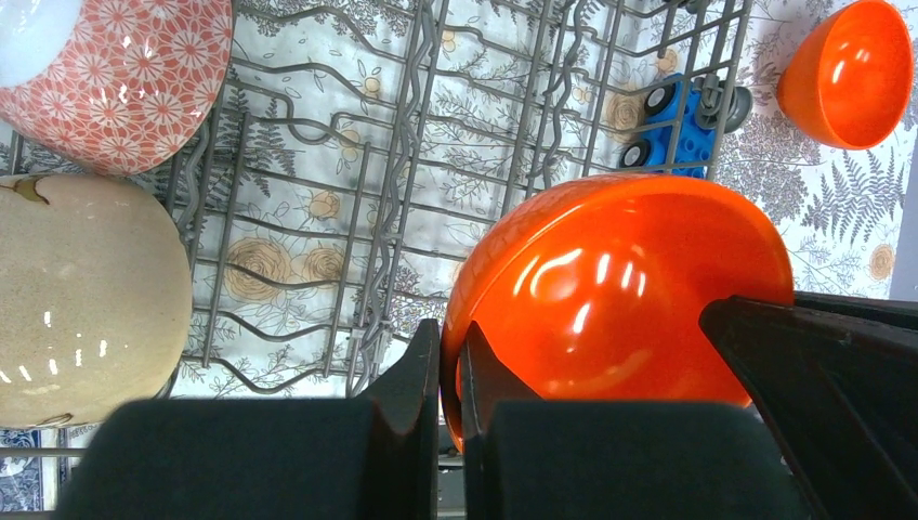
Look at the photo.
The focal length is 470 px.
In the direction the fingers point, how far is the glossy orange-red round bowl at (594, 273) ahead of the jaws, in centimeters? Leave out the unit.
2.5
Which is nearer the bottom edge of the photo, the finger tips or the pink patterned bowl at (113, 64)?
the finger tips
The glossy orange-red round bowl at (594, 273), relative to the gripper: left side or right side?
right
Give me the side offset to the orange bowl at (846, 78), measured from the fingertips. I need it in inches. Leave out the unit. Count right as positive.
+12.9
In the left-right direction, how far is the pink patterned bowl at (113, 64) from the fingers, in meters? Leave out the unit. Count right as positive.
-0.125
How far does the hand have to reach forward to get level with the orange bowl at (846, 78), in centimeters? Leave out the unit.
29.1
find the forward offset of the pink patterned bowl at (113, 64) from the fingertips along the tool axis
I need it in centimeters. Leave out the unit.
8.3
